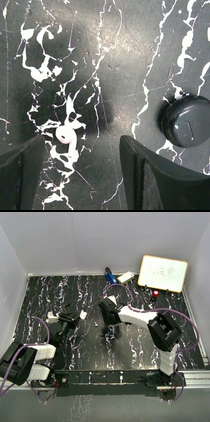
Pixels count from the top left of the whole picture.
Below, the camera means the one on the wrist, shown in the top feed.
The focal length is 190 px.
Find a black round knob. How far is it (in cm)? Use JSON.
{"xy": [189, 120], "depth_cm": 15.9}
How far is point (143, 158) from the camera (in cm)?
9.3
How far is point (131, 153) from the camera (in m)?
0.108
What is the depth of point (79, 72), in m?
0.155
